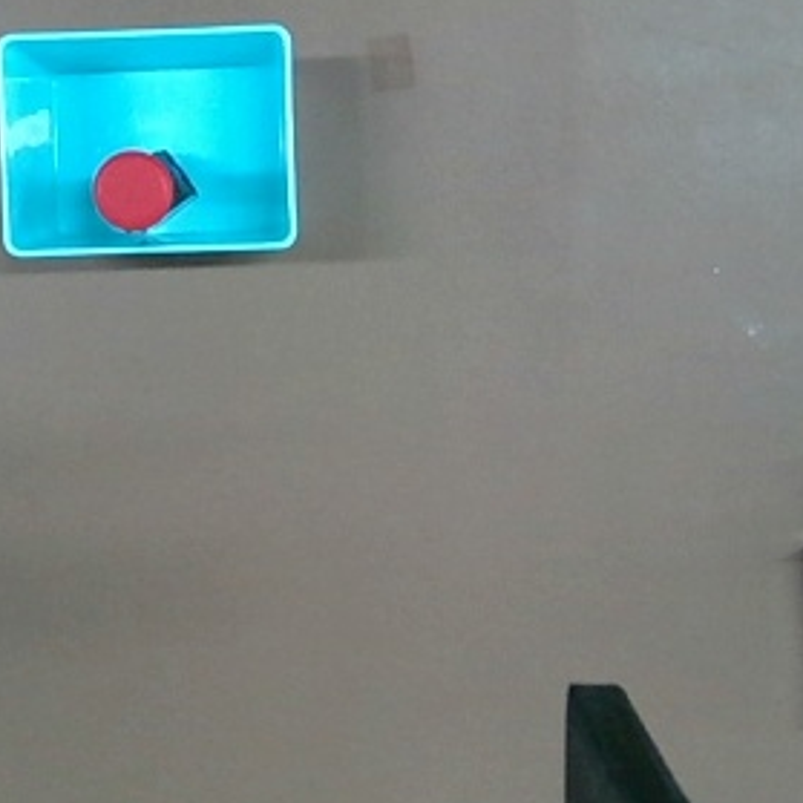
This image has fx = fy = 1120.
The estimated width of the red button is 1.5 inches.
